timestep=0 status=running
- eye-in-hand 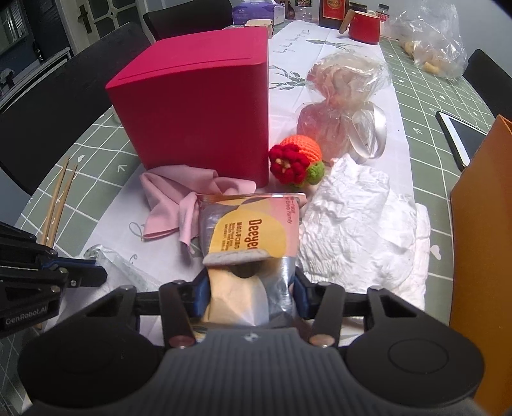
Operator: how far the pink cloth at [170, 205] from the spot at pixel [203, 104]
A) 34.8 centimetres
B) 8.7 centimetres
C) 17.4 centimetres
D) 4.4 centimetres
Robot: B)
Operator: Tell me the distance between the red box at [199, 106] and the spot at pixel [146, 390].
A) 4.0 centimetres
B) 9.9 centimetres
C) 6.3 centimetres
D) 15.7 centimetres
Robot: D)
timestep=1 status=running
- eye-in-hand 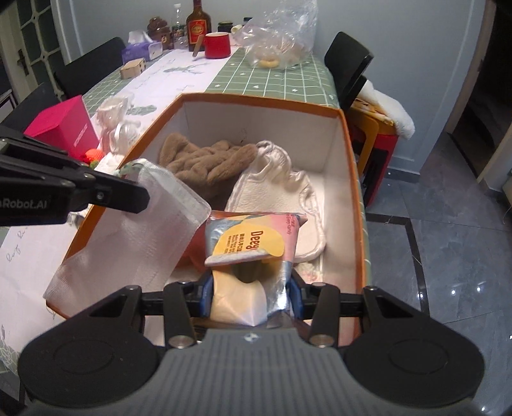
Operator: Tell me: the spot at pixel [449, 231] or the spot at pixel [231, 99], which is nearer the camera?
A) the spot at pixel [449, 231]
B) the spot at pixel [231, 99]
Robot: B)
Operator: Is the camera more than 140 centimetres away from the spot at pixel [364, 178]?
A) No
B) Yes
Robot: A)
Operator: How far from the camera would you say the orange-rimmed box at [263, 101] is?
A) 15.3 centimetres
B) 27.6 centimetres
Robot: B)
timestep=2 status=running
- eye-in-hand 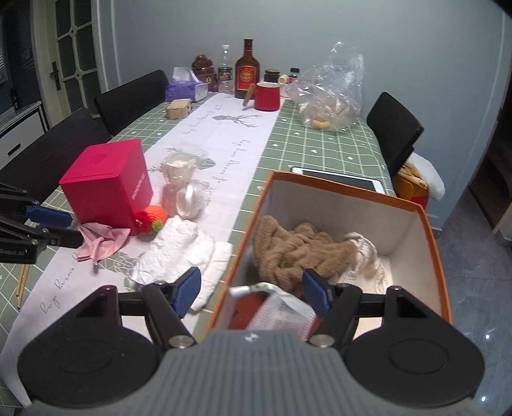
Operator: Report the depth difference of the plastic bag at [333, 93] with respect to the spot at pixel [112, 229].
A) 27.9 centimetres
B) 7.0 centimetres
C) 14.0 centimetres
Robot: A)
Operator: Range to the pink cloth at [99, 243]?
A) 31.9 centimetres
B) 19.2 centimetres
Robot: A)
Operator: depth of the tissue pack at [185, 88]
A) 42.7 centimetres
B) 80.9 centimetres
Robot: B)
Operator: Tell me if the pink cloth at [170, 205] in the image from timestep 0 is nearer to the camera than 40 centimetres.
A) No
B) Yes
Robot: B)
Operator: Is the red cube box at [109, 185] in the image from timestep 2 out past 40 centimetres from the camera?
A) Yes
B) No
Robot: B)
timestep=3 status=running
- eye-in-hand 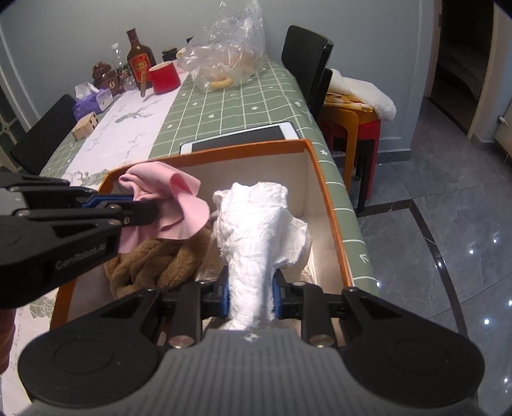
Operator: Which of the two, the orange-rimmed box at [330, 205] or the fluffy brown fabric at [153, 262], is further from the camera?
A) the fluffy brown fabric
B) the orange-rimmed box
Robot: A)
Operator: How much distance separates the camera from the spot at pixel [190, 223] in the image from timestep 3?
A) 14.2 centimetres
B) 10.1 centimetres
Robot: A)
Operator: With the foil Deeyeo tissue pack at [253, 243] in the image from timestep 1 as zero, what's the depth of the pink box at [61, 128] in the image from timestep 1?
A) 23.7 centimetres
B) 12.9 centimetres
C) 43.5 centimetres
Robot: B)
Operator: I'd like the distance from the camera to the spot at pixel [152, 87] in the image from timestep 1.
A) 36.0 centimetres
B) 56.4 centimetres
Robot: B)
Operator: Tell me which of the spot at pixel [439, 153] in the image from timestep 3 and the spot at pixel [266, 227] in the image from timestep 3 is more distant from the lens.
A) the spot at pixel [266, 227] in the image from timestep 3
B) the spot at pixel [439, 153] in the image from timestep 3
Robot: B)
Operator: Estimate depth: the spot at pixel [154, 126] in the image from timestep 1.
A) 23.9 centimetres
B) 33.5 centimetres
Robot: A)
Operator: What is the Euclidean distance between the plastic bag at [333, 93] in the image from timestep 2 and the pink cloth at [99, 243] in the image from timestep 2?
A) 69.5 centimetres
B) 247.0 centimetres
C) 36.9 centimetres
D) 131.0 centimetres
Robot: A)
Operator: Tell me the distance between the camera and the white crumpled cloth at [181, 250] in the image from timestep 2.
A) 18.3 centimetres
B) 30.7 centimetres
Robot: B)
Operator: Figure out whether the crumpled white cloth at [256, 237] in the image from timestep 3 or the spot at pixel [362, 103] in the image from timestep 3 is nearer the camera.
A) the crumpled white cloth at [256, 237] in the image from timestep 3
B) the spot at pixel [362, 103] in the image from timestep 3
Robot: A)
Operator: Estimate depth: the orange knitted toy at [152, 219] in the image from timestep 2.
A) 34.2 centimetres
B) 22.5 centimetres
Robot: A)
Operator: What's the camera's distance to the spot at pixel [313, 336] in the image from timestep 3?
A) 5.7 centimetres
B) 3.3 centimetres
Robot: A)
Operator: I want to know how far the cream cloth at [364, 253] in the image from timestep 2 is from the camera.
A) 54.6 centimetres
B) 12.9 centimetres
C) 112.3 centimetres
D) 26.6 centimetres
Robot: D)
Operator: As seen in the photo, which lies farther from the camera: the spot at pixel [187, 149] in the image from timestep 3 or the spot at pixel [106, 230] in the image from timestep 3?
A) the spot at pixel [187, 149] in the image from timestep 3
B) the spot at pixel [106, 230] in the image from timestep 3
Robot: A)
